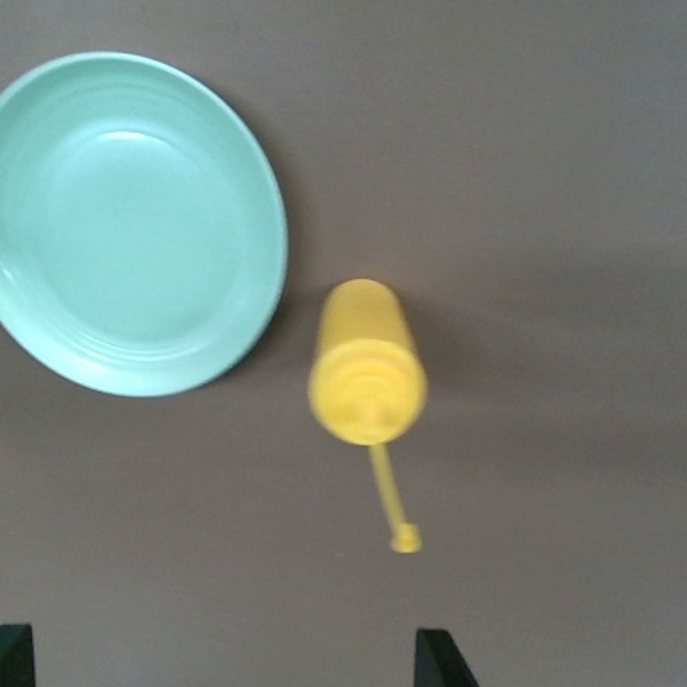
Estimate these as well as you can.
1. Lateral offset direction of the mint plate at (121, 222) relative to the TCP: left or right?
Left.
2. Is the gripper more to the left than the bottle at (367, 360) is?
Yes.
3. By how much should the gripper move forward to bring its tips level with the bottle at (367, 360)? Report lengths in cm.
Approximately 11.2 cm.
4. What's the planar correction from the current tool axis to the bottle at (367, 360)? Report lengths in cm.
5.0 cm to the right; 6.6 cm up.
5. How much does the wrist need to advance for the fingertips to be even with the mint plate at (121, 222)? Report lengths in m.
Approximately 0.256 m.
